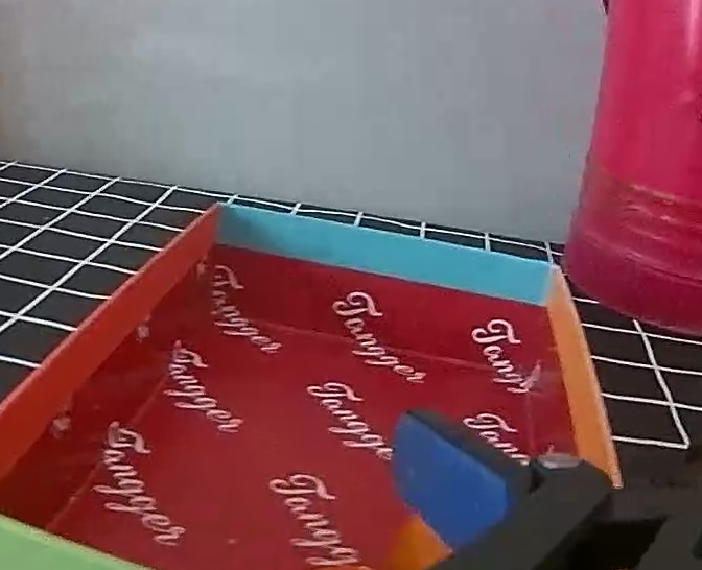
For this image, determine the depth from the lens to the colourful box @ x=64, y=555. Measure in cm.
14.8cm

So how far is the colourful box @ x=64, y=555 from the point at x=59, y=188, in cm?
43.3cm

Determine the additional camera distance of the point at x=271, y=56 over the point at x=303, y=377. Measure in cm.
22.4cm

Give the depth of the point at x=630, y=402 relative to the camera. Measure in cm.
36.4cm

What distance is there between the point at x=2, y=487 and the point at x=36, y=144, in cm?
48.2cm

